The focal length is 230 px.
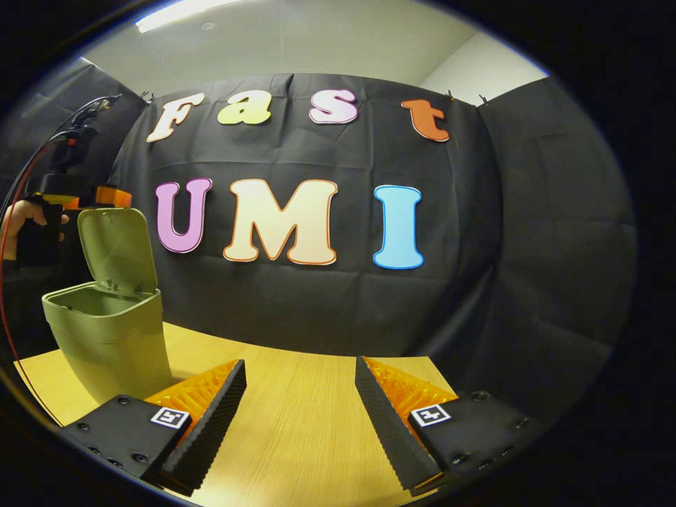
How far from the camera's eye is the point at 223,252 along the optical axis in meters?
0.687

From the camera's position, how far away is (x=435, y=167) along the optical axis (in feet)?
2.459

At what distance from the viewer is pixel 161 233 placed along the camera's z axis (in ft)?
2.187

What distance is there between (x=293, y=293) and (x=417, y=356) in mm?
553

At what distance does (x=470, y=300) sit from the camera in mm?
763

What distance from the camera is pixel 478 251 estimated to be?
74.7 centimetres

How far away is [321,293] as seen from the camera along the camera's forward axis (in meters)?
0.713

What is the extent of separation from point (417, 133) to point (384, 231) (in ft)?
1.640

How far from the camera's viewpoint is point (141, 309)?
25.7 centimetres

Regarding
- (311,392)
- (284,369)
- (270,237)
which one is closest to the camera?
(311,392)

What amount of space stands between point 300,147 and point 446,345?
39.83 inches

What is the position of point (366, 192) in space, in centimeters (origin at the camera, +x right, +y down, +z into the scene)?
(10.0, -22.9, 72.3)

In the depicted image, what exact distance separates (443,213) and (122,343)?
0.943 meters

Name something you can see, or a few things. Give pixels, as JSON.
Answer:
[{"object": "pale green garbage bin", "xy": [108, 338]}, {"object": "wooden table", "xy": [288, 436]}, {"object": "red cable", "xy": [1, 290]}]

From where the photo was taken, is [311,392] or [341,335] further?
[341,335]

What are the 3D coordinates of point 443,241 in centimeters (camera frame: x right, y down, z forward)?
(37.9, -4.8, 73.5)

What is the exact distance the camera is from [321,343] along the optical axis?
723mm

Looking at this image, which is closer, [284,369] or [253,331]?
[284,369]
